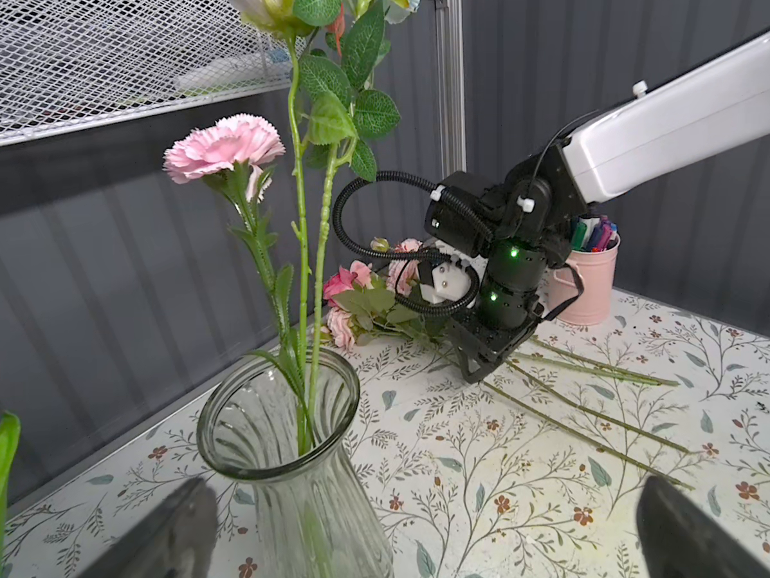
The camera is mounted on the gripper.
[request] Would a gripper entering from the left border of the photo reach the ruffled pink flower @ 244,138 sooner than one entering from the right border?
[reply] Yes
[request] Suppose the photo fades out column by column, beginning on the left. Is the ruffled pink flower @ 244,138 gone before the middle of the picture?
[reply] Yes
